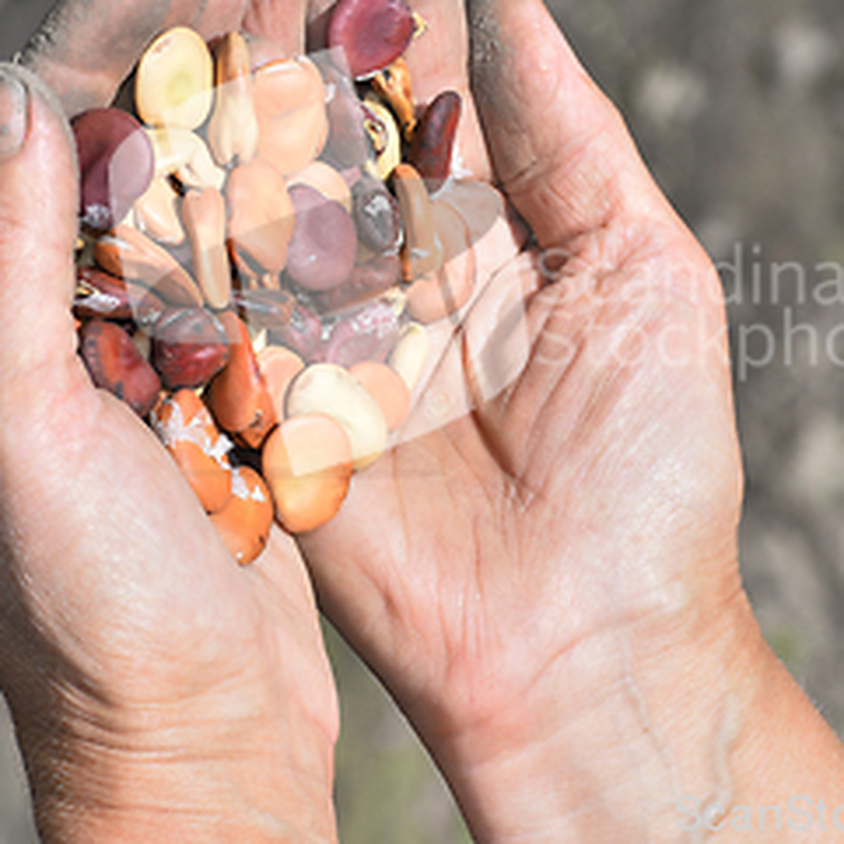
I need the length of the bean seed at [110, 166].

approximately 22 millimetres

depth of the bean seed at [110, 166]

approximately 307 millimetres

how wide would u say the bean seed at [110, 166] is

approximately 13 millimetres

